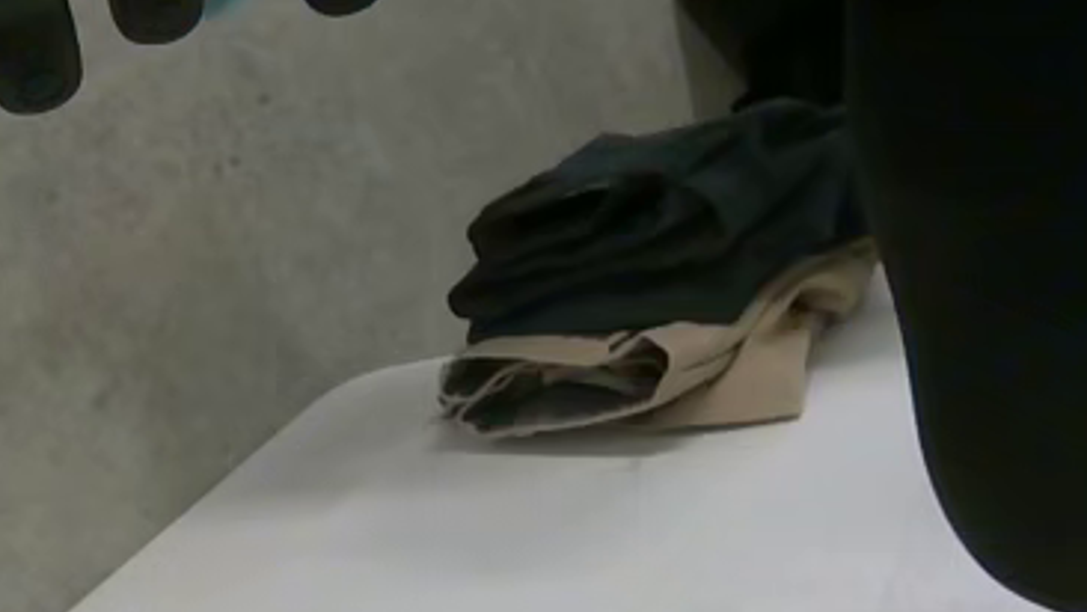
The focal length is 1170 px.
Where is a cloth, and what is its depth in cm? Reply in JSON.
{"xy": [663, 378], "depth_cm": 58.3}
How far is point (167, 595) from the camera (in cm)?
74.3
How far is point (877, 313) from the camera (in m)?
0.655
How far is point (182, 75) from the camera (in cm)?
93.7
